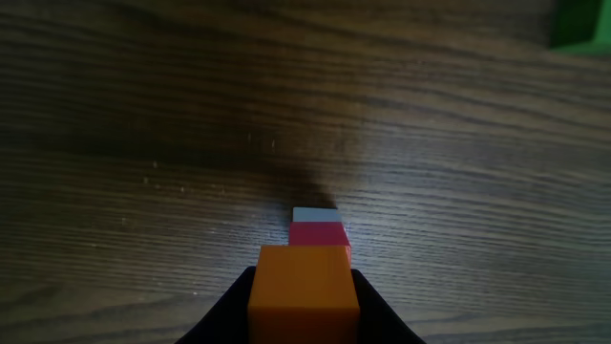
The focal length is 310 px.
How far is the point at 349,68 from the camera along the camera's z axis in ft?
0.53

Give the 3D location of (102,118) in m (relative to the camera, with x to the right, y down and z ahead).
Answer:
(-0.106, -0.029, 0.165)

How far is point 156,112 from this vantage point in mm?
164

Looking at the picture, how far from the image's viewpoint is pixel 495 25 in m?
0.16

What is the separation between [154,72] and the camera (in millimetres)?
160

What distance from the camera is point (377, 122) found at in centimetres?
16.8

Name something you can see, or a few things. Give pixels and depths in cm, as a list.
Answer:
- orange cube (304, 288): 7.4 cm
- red cube (320, 234): 13.8 cm
- small white block (315, 215): 16.6 cm

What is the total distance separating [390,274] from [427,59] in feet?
0.41

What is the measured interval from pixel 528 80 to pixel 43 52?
25.5cm

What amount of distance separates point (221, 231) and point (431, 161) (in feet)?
0.41

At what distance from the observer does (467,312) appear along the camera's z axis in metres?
0.19

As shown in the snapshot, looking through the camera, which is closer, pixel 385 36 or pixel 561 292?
pixel 385 36

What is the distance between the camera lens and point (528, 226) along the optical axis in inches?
7.18

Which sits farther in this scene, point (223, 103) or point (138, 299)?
point (138, 299)

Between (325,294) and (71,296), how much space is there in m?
0.19

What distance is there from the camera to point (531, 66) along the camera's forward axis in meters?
0.16

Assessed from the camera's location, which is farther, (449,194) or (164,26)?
(449,194)

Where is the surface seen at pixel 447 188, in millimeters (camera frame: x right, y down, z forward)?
(84, 9, 176)
